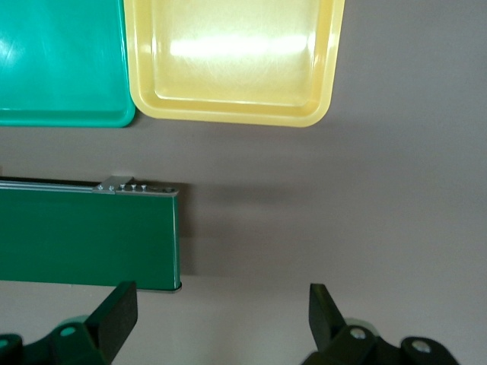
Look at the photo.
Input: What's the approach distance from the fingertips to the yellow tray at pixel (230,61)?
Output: about 256 mm
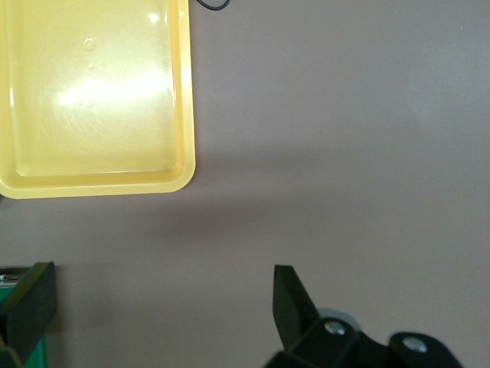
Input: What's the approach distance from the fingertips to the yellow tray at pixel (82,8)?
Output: about 349 mm
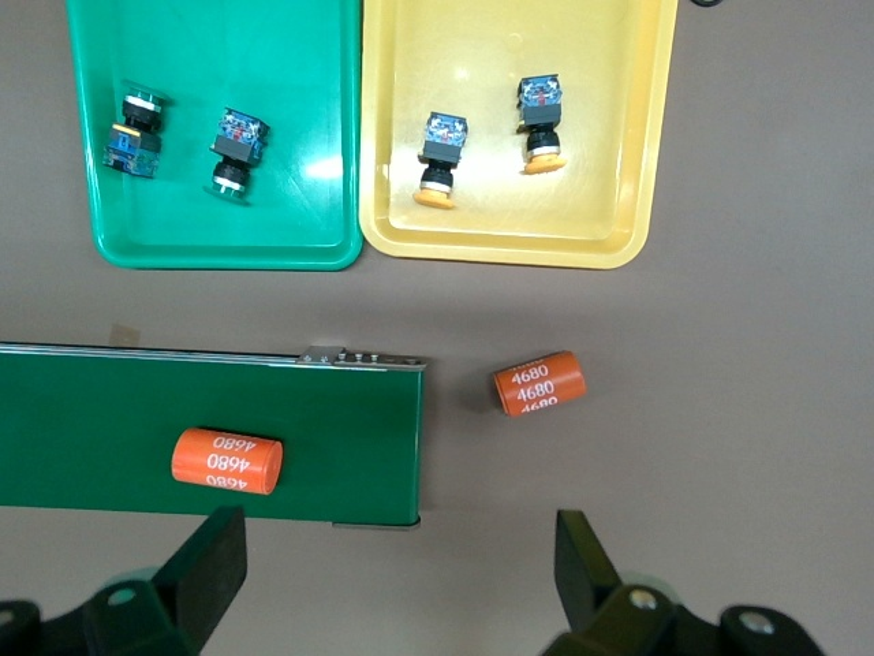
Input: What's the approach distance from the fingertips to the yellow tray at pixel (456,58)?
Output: about 348 mm
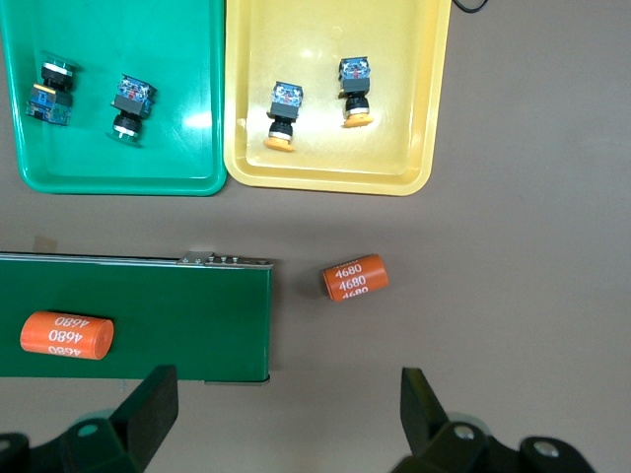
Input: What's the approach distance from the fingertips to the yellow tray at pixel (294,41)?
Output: about 347 mm
